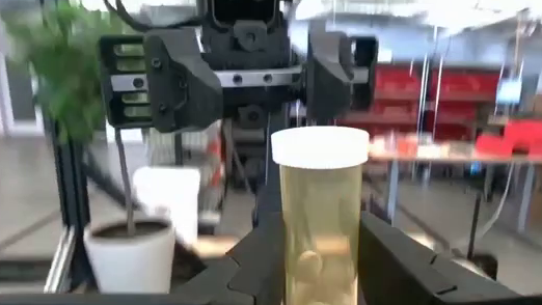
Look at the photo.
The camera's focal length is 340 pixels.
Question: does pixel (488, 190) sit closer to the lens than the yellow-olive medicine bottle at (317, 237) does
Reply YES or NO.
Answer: NO.

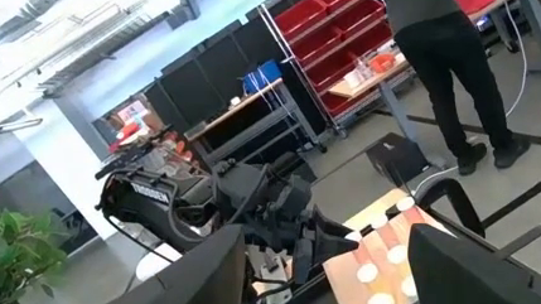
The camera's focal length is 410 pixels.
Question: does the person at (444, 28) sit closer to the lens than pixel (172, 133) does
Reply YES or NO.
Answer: YES.

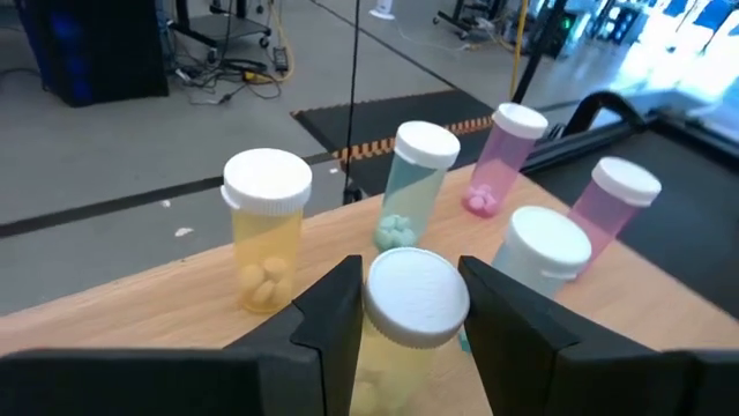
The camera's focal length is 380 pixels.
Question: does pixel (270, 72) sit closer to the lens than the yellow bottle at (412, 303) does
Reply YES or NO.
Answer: NO.

